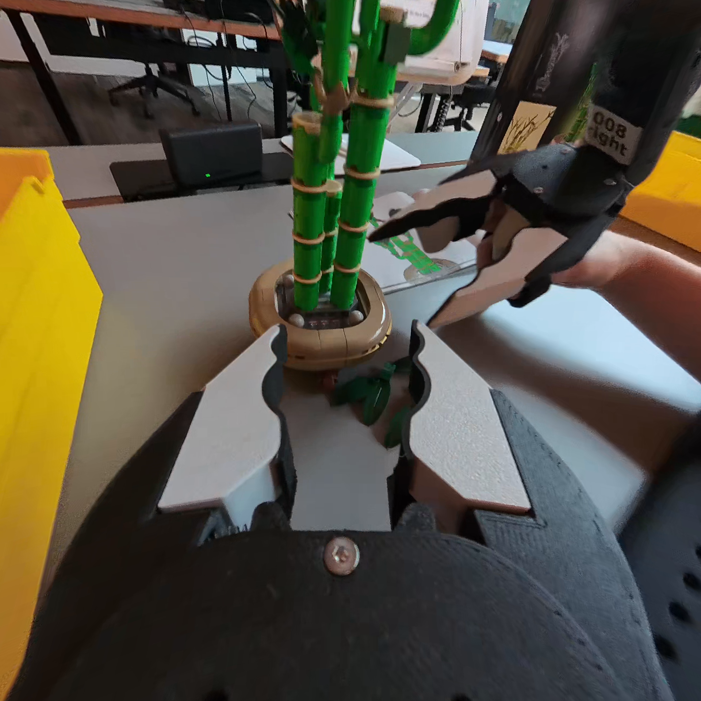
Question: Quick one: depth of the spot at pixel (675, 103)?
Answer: 0.153 m.

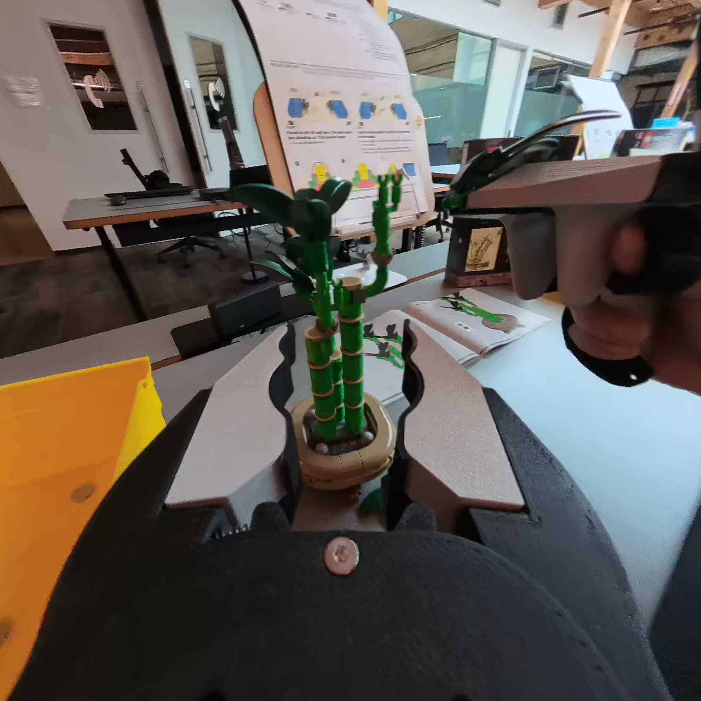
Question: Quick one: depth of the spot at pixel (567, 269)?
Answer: 0.130 m.

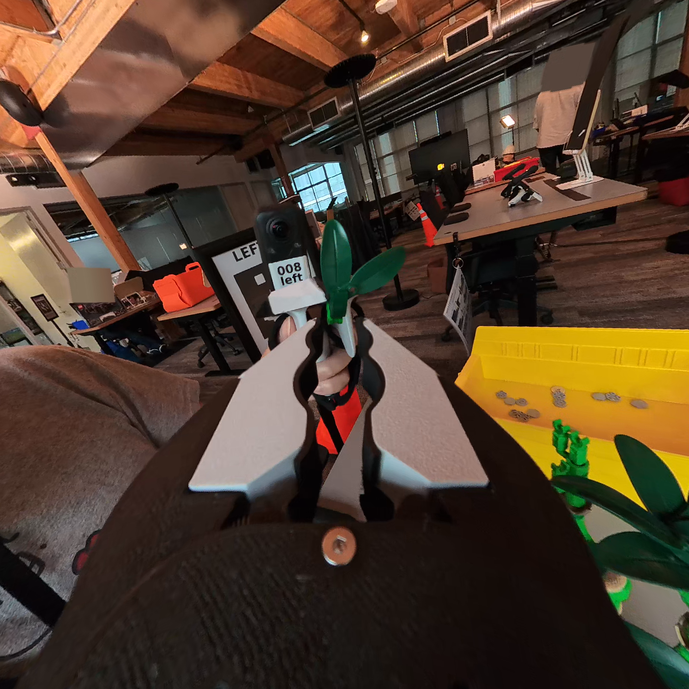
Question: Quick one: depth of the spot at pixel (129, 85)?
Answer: 2.888 m.

